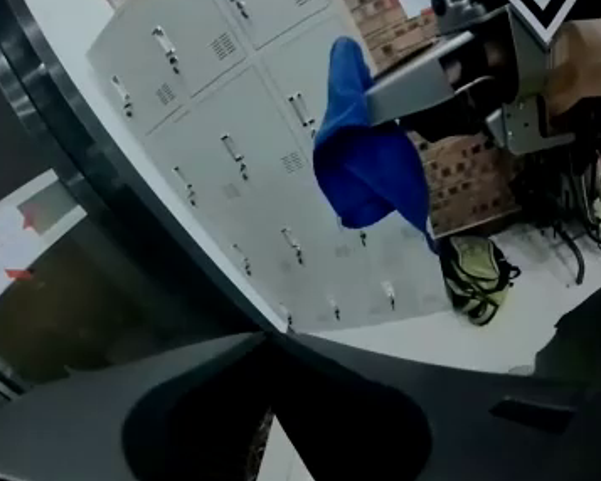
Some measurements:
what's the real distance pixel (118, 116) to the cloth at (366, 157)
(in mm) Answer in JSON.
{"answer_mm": 1091}
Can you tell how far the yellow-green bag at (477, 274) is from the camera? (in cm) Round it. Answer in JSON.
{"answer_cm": 113}
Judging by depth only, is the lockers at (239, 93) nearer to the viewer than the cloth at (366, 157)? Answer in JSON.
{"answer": false}
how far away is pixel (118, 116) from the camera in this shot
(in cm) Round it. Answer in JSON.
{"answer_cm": 80}
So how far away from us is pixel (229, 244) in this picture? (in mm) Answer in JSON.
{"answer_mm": 1167}
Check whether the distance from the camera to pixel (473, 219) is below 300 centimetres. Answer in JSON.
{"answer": true}
